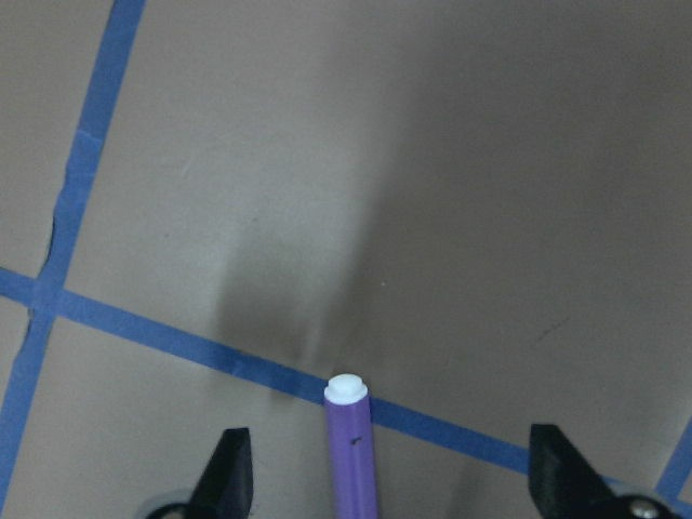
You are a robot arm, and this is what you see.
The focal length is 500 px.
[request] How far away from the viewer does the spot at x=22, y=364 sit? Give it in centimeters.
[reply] It's about 18.1 cm away.
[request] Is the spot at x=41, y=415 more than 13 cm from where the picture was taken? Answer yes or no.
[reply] yes
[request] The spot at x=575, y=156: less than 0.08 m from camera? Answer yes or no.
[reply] no
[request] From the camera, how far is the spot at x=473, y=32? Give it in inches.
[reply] That's 6.4 in.
